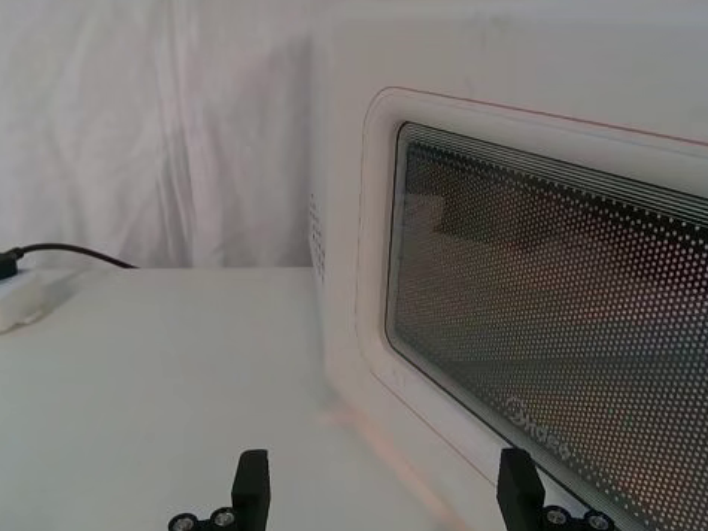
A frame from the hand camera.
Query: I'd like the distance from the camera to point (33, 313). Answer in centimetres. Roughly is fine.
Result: 50 centimetres.
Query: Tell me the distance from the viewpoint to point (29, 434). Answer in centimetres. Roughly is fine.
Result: 36 centimetres.
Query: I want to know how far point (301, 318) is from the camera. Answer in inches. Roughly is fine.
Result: 20 inches.
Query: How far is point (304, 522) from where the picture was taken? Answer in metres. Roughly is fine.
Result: 0.30 metres.
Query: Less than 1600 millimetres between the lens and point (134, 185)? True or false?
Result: True.
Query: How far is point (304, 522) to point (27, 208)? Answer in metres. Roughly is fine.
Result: 0.51 metres.
